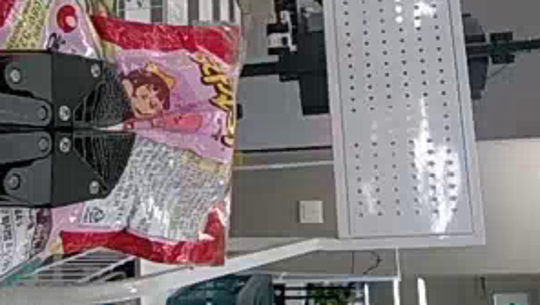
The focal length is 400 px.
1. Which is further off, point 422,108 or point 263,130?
point 263,130
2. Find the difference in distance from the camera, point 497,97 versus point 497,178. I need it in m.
approximately 0.67 m
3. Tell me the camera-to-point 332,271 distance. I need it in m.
approximately 2.12 m
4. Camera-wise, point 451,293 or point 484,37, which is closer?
point 484,37
